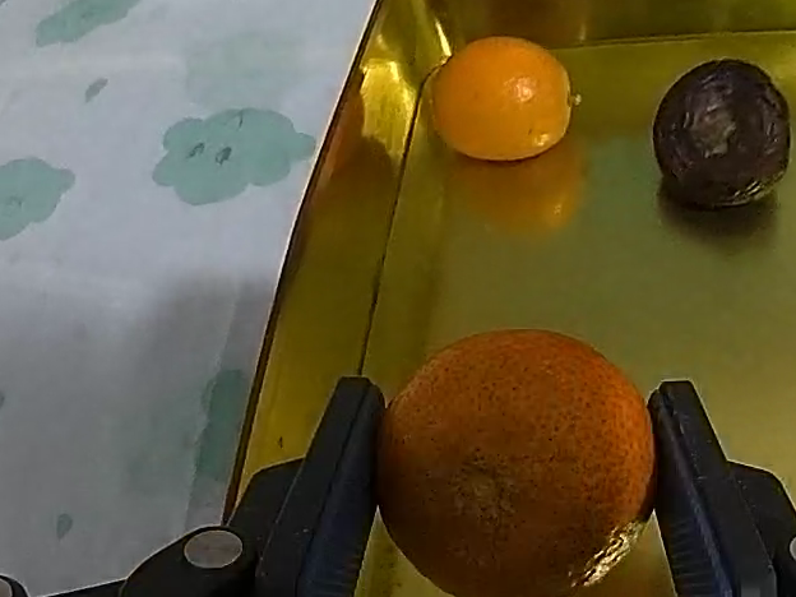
### Taking the dark fruit at pixel column 723, row 117 as the starting point, is the orange at pixel column 518, row 457 up or down in the frame?
down

### So in this shot, is the dark fruit at pixel column 723, row 117 right or left of the orange at pixel column 518, row 457?
right

### So to get the orange at pixel column 518, row 457 to the dark fruit at pixel column 723, row 117, are we moving it closer to the camera or farther from the camera?
farther

### Looking at this image, is the dark fruit at pixel column 723, row 117 narrow enough for a gripper whose fingers open to 8 centimeters?
yes

